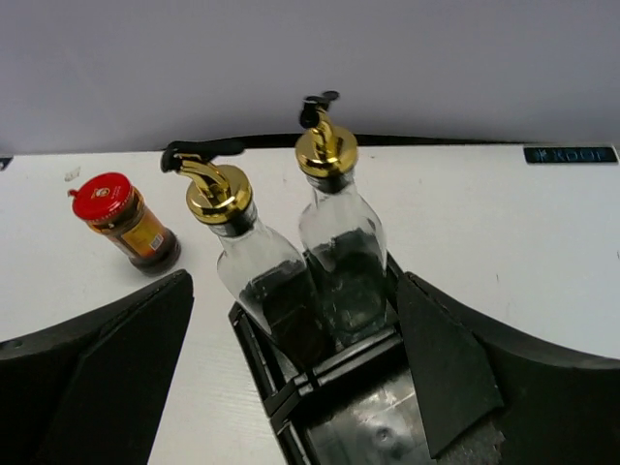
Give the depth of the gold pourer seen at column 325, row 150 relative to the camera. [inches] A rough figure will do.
8 in, roughly.
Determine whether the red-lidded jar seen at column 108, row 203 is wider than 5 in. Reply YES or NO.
NO
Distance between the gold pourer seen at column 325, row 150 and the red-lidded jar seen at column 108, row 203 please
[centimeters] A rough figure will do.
I'd say 29 cm.
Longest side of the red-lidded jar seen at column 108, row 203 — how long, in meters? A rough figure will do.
Roughly 0.14 m at its longest.
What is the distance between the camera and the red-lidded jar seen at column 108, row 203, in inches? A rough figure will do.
Close to 16 in.
